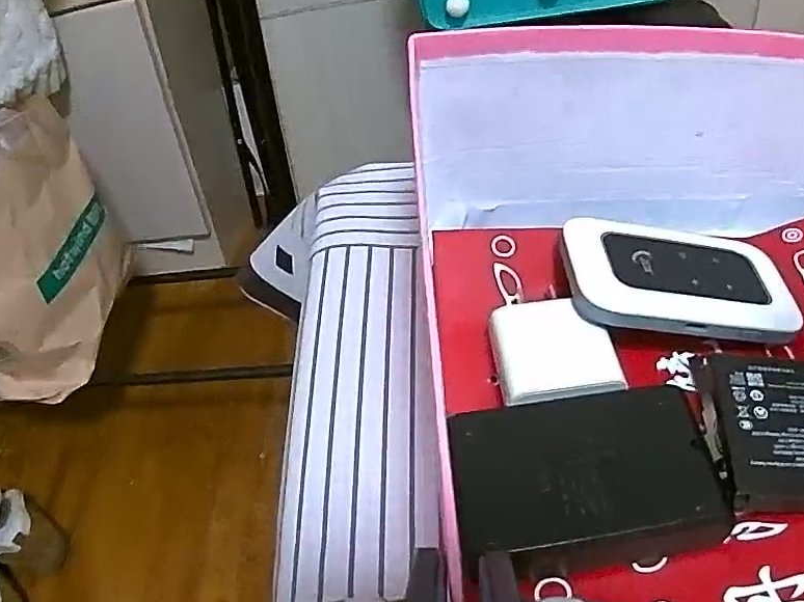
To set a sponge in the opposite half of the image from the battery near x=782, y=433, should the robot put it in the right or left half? Left.
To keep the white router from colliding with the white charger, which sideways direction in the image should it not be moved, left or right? Left.
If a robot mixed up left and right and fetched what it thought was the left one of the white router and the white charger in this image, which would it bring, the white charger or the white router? The white router.
